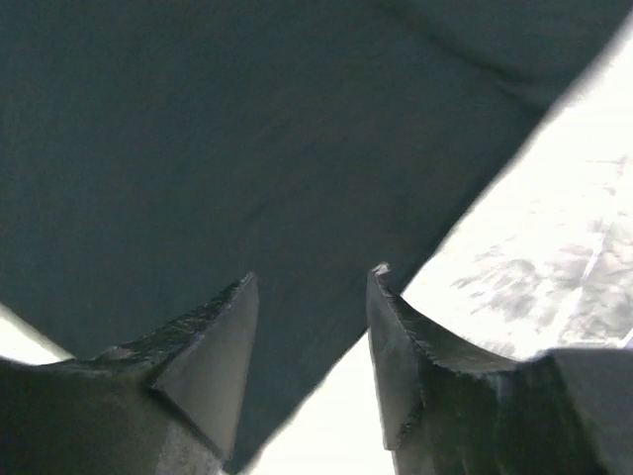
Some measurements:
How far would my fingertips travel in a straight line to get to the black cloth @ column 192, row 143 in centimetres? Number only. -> 13.5
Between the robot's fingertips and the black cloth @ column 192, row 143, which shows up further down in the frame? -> the robot's fingertips
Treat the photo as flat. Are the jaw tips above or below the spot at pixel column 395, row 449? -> above
